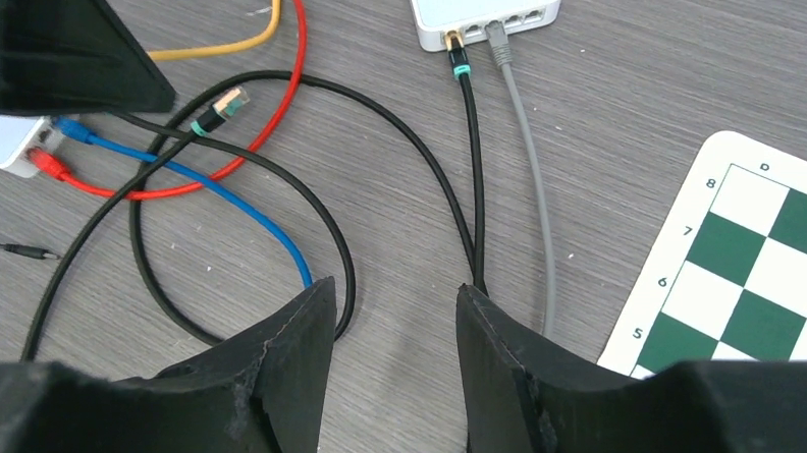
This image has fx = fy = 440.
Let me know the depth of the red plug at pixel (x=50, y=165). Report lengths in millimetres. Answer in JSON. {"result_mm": 332}
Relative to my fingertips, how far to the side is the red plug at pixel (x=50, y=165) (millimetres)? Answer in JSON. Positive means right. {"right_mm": -264}
